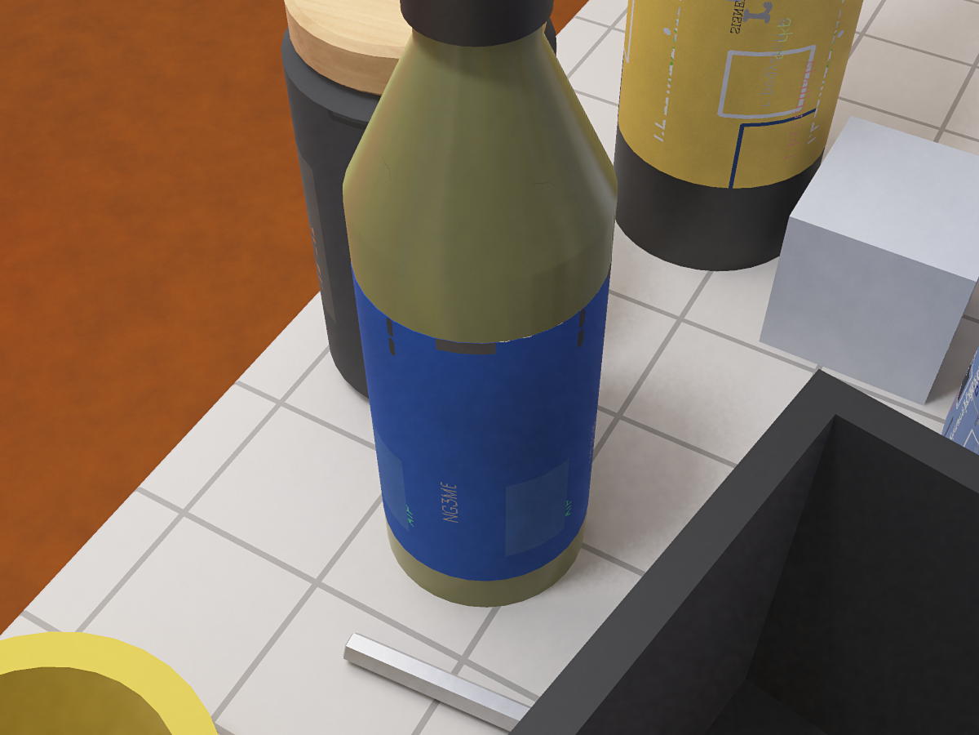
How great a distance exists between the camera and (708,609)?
235mm

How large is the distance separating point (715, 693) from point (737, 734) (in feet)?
0.09

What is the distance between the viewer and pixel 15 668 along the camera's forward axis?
0.28m

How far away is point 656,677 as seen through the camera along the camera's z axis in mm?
227

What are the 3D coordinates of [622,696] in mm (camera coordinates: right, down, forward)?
(24, 58, 211)

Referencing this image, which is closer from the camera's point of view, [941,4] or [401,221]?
[401,221]

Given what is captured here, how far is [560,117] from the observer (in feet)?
0.79

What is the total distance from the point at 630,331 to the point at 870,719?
0.16 m

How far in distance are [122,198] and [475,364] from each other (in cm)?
164.9

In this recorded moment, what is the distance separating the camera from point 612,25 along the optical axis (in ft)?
1.78

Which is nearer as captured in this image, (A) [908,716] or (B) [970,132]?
(A) [908,716]

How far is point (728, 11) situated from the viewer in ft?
1.18

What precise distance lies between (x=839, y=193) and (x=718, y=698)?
16.6 cm

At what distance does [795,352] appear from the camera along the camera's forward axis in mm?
410

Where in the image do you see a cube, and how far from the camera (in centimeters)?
(879, 260), 36.5 centimeters

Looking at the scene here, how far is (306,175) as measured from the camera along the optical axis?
0.34 metres

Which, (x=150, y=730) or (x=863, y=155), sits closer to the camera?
(x=150, y=730)

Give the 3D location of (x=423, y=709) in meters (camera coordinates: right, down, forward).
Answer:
(-0.018, 0.094, 0.327)
